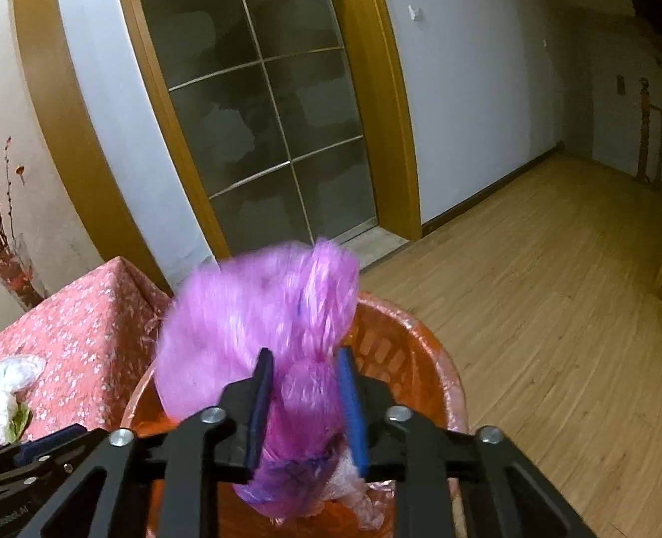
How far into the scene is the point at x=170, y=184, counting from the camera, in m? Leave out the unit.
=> 0.92
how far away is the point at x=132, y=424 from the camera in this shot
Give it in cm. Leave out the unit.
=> 20
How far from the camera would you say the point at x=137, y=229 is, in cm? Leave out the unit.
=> 89
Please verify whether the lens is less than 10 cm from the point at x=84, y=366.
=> No
